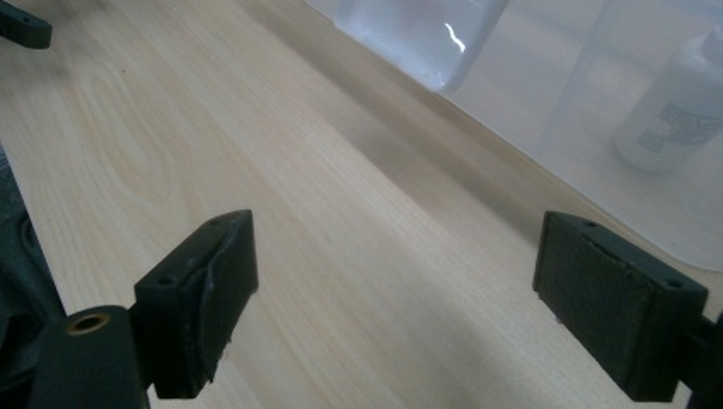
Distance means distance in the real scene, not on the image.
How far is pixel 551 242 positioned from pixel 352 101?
14.8 centimetres

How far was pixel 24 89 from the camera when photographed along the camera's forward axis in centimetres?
25.3

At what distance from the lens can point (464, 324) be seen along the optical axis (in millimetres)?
148

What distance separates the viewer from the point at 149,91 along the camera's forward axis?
0.780 feet

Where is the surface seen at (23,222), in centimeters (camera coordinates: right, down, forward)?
(-30.0, 1.6, 32.7)

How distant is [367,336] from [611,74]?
0.19 m

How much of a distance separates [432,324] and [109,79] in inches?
10.17

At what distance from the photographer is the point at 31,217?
0.20 m

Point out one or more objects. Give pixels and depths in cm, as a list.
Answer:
- small white bottle [674, 106]: 14.2 cm

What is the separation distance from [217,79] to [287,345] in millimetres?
172

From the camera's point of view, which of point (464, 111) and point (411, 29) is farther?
point (464, 111)

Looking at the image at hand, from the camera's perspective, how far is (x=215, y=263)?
7.4 centimetres

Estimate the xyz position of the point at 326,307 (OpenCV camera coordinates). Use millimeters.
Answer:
(-15, 44, 158)

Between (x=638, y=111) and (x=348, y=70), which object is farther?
(x=348, y=70)

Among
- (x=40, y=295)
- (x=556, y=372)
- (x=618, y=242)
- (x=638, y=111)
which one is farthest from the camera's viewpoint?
(x=40, y=295)

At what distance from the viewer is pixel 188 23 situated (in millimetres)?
268

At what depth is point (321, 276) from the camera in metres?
0.16

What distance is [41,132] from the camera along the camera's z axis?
0.758ft
